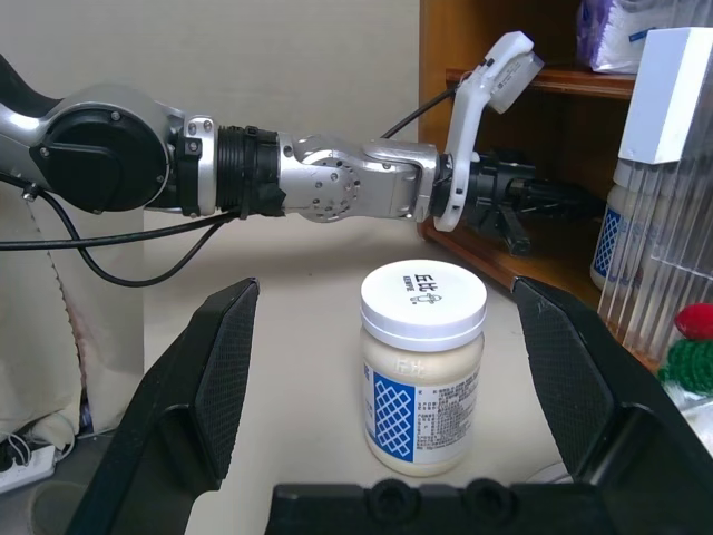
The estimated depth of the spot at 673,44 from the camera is 19.0 cm.
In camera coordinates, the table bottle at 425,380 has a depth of 18.8 cm.
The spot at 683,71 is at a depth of 19.1 cm.
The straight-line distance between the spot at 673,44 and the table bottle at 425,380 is 18.3 cm.
